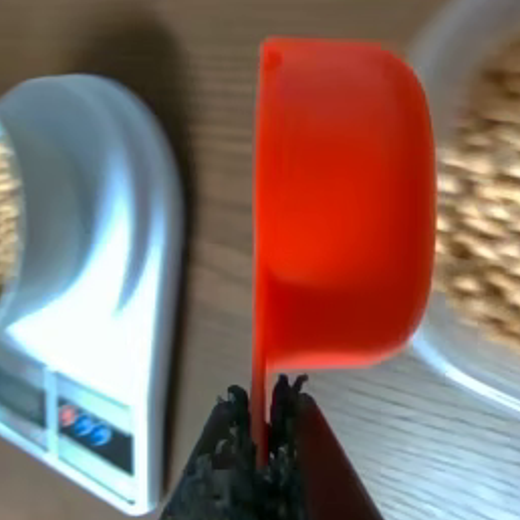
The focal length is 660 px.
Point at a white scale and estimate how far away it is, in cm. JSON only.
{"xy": [71, 367], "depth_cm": 35.3}
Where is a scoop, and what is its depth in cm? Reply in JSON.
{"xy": [343, 121], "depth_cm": 9.4}
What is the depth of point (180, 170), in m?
0.33
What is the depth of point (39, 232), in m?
0.28
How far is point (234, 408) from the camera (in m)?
0.09
